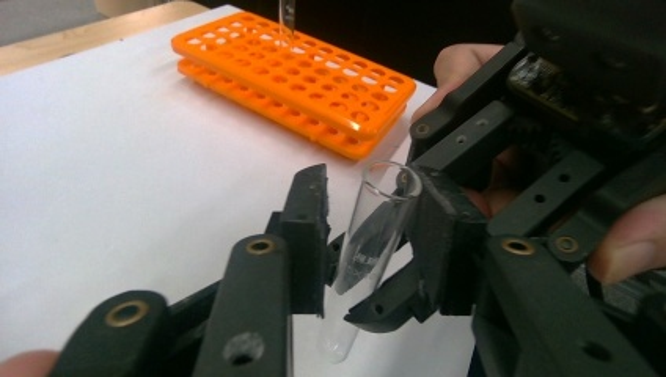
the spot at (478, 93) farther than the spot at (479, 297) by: 5.4 centimetres.
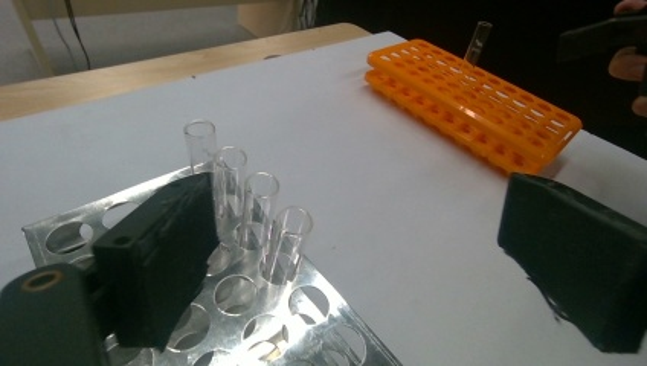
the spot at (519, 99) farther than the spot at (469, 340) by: 17.1 centimetres.
